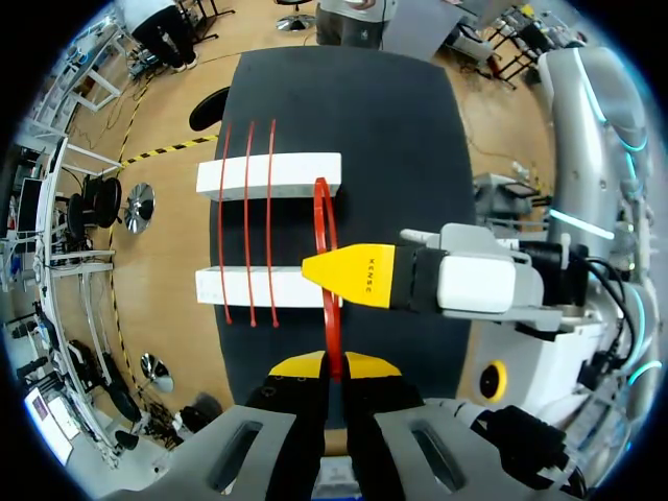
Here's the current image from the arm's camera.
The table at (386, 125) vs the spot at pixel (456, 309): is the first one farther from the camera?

Yep

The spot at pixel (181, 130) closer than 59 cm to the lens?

Nope

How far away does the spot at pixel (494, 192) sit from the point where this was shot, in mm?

1009 mm, roughly.

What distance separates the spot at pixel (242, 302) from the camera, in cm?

Around 36.7 cm.

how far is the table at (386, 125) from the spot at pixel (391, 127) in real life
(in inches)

Estimated: 0.6 in.

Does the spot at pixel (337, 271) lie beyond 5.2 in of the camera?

Nope

